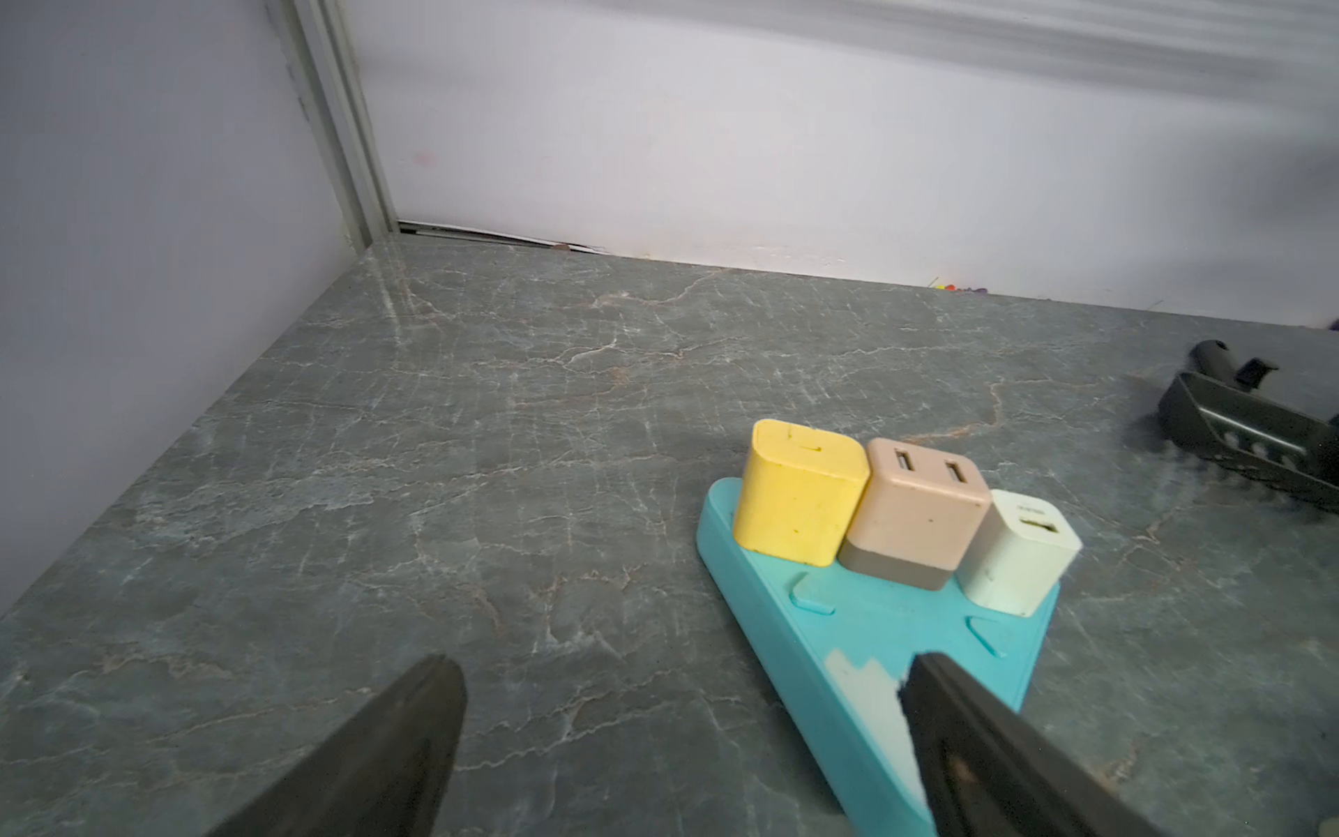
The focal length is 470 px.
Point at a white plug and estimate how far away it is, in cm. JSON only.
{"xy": [1025, 547], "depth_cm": 16.3}
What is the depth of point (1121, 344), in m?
0.402
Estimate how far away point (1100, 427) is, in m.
0.320
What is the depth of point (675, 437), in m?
0.275
